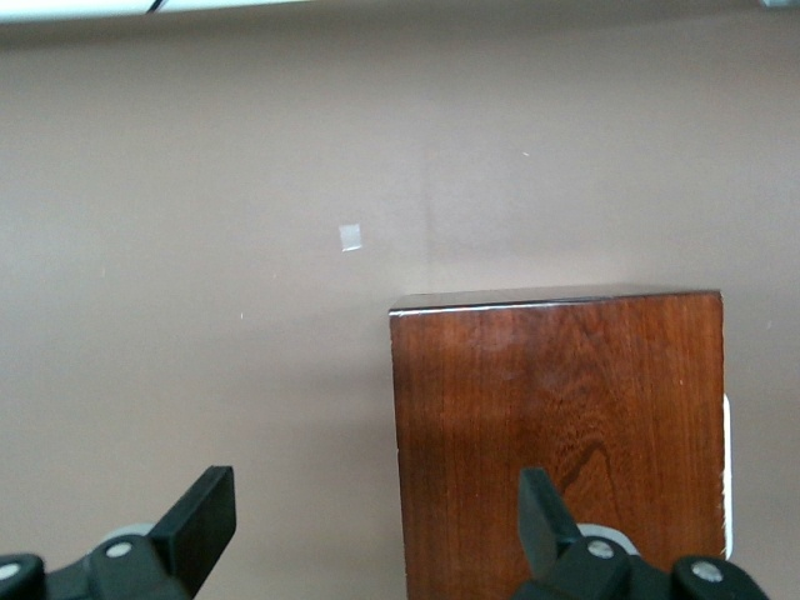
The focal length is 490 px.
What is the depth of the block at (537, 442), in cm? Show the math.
Actual size ≈ 25.2 cm
Endpoints: (399, 450), (722, 433)
Size in pixels = √((722 - 399)² + (450 - 433)²) = 323 px
Distance = focal length · actual size / size in pixels = 490 · 25.2 / 323 = 38.2 cm
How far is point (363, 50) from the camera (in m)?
0.566
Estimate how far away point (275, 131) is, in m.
0.577
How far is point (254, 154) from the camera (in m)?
0.580
